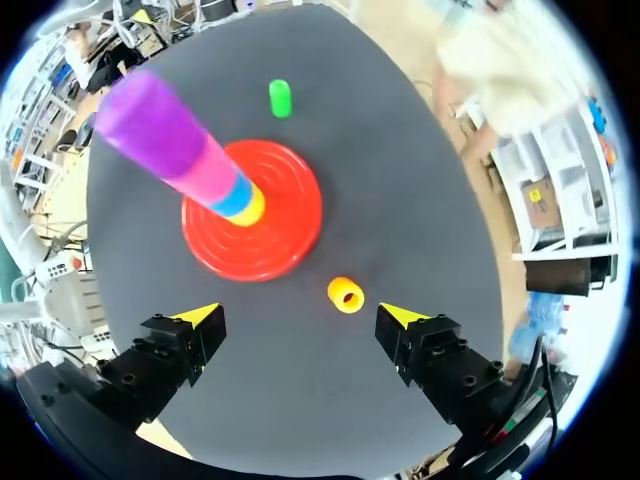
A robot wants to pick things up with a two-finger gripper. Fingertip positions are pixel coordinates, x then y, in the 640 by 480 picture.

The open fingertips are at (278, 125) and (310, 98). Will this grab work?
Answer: No

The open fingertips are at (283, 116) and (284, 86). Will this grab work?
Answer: Yes

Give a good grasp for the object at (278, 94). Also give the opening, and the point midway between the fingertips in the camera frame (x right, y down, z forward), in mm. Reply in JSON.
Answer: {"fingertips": [[264, 104], [299, 98]], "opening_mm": 47, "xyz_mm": [-35, -176, 240]}

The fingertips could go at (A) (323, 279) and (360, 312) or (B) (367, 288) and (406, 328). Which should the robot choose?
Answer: A

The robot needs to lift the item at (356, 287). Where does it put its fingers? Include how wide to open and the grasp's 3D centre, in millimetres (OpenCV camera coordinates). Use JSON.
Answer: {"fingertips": [[325, 308], [362, 277]], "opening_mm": 50, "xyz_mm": [38, 62, 212]}

